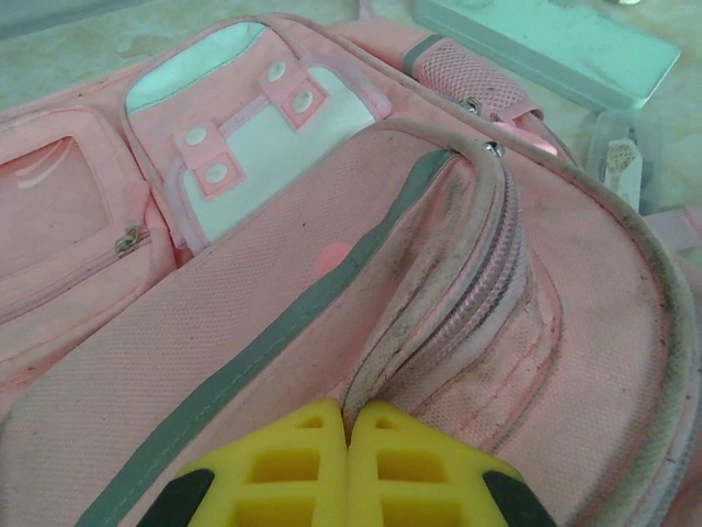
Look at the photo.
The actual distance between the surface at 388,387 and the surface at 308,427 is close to 2 cm.
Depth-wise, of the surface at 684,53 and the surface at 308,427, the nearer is the surface at 308,427.
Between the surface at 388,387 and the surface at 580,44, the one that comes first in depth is the surface at 388,387.
